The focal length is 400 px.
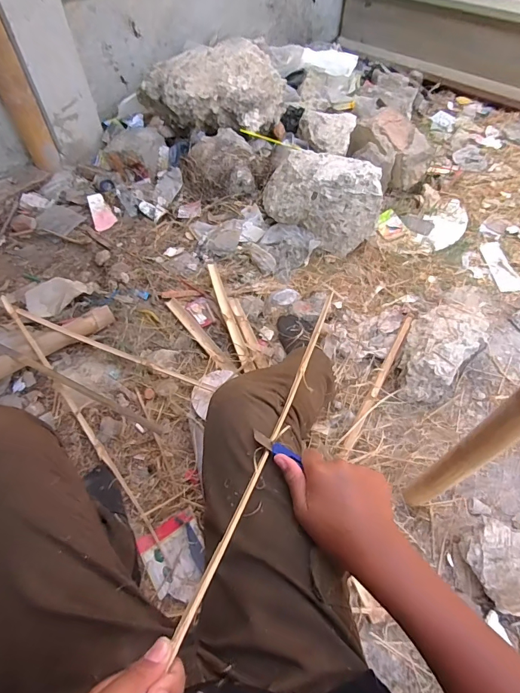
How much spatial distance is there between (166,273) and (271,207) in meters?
0.36

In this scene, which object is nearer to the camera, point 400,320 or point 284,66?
point 400,320

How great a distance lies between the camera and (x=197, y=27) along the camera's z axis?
1.46 m

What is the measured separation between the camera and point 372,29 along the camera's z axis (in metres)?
1.76

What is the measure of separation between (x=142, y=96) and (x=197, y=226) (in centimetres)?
52.7

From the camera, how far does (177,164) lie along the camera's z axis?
1.35 metres

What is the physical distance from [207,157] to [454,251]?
2.672ft

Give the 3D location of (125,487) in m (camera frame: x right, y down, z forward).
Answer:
(-0.269, 0.283, 0.792)

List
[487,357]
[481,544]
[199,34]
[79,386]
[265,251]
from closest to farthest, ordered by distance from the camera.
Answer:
[481,544] → [79,386] → [487,357] → [265,251] → [199,34]

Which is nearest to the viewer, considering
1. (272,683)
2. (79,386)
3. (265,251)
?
(272,683)

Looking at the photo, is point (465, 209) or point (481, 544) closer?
point (481, 544)

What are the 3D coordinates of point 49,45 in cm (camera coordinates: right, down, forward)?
(-61.1, -87.7, 115.0)

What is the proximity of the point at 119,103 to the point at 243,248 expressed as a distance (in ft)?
2.45

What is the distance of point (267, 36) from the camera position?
1642 mm

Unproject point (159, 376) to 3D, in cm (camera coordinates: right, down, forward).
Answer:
(-23.5, 7.1, 92.7)

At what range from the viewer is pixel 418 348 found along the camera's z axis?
3.006 feet

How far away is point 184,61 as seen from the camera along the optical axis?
1267 millimetres

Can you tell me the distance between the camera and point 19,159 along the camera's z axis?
133.2 centimetres

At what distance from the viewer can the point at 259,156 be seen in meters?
1.30

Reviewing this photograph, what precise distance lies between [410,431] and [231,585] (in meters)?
0.62

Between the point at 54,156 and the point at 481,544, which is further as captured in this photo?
the point at 54,156

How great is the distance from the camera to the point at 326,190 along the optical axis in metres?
1.06

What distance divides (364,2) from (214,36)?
716mm
